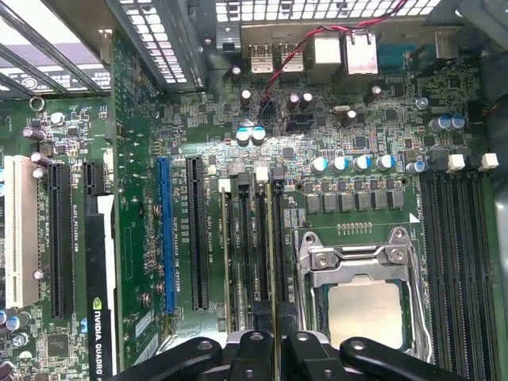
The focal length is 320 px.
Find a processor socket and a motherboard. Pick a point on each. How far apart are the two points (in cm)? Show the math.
Processor socket: pixel (361, 305), depth ≈ 18.4 cm
Motherboard: pixel (357, 119), depth ≈ 19.7 cm
Gap across the image ≈ 11.2 cm
Depth gap = 19.7 − 18.4 = 1.3 cm
Straight-line distance = √(gap across the image² + depth gap²) = √(11.2² + 1.3²) = 11.3 cm
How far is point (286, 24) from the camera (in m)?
0.163
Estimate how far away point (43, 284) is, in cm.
18.6
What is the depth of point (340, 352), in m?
0.107
